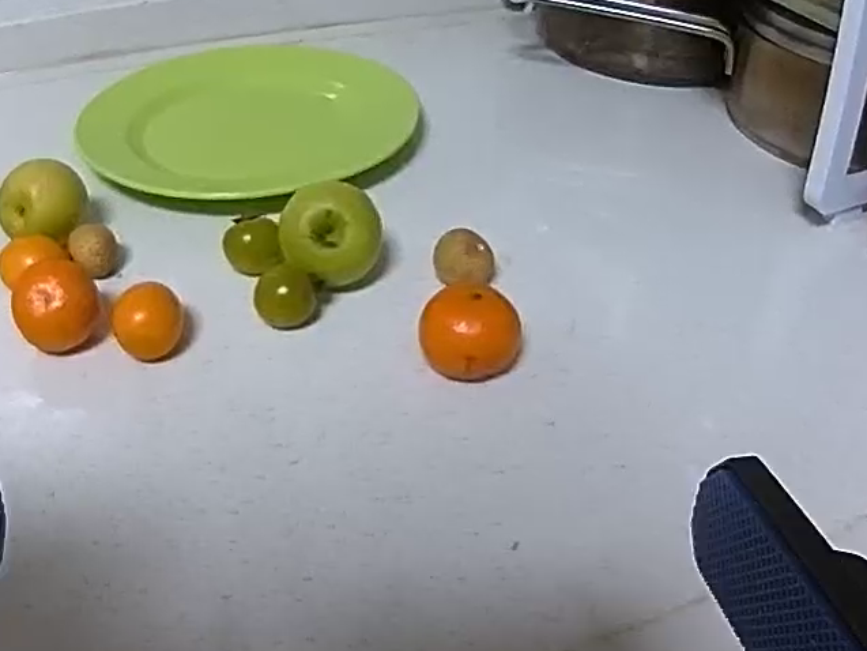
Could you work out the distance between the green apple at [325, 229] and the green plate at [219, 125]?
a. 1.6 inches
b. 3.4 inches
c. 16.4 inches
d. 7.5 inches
d

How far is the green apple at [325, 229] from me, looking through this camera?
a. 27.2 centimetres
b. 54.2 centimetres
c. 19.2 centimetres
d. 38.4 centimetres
d

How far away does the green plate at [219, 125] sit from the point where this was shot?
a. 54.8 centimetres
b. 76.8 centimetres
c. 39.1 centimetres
a

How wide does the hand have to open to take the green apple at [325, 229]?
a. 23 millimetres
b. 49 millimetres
b

